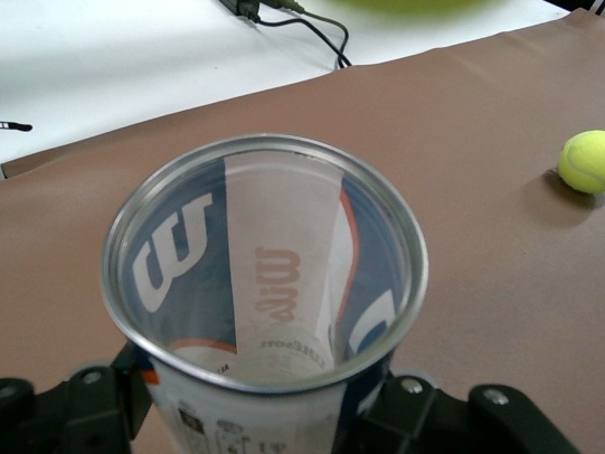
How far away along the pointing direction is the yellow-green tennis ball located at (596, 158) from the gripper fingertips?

27.9cm

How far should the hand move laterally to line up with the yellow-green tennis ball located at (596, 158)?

right: 33.0cm

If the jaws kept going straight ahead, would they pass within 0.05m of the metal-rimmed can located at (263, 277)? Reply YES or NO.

YES

